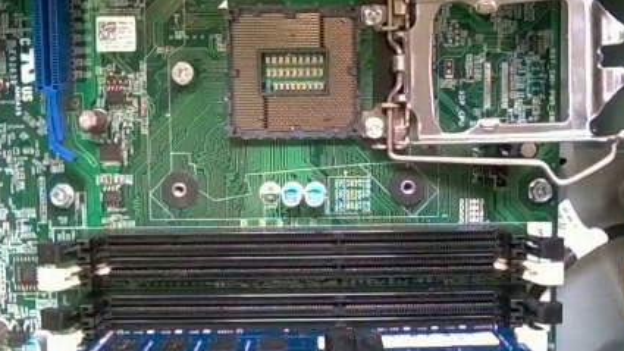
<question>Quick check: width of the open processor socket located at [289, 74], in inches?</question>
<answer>Around 1.6 inches.</answer>
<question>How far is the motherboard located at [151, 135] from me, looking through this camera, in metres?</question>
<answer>Around 0.191 metres.</answer>
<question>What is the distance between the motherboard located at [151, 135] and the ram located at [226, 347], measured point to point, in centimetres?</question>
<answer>Around 7.2 centimetres.</answer>
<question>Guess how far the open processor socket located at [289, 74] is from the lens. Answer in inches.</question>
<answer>Around 7.4 inches.</answer>
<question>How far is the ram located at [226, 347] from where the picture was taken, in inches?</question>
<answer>Around 6.7 inches.</answer>
